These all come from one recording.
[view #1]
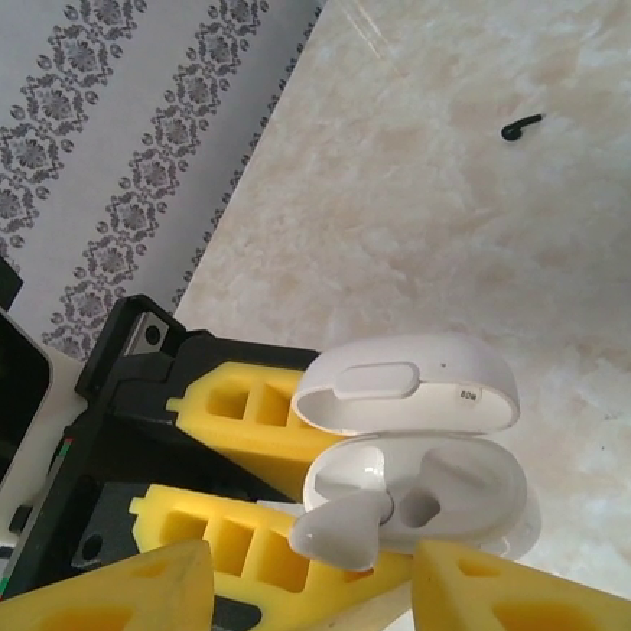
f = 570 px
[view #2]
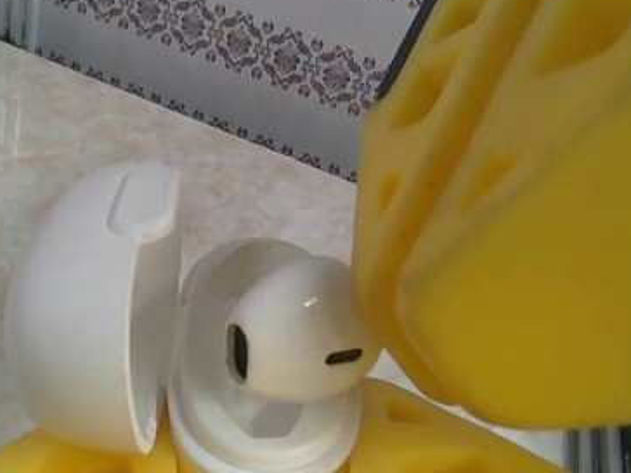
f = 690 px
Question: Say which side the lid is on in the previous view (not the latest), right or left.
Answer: right

